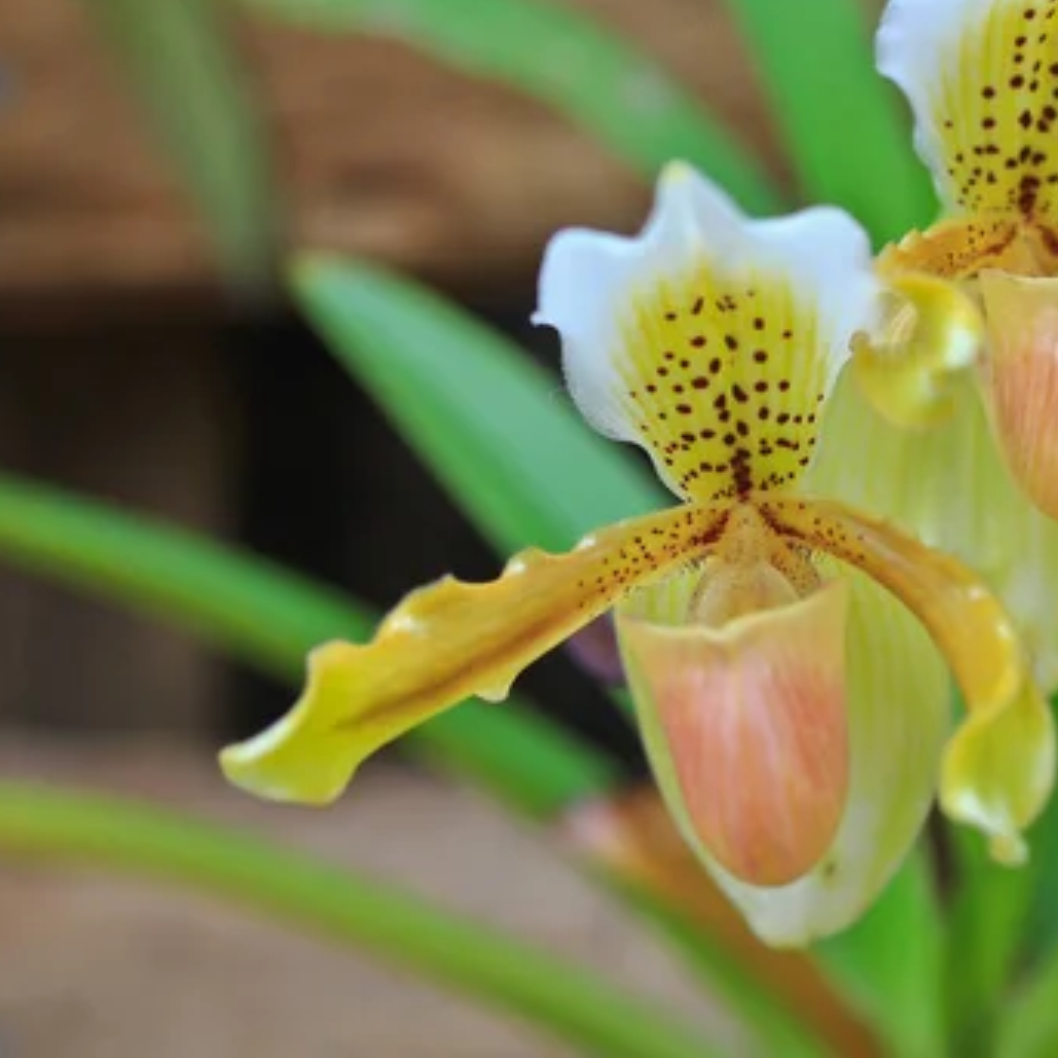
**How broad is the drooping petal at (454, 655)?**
About 1.1 cm

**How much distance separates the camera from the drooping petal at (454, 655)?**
About 25.5 cm

